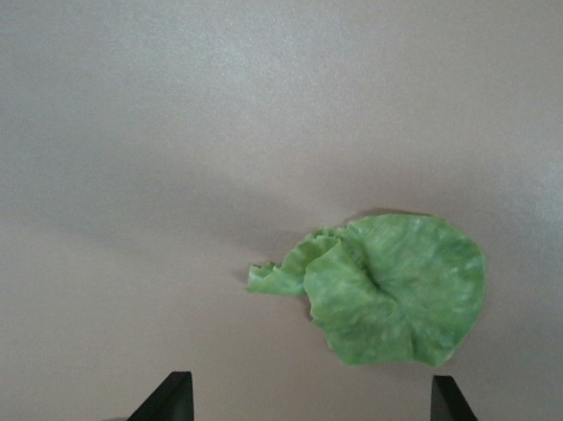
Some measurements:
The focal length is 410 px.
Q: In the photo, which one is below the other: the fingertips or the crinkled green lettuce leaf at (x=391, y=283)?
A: the fingertips
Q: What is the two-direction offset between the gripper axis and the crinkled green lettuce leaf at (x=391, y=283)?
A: right: 4.4 cm and up: 2.8 cm
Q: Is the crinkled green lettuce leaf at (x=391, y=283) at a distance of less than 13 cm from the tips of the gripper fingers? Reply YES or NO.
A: YES
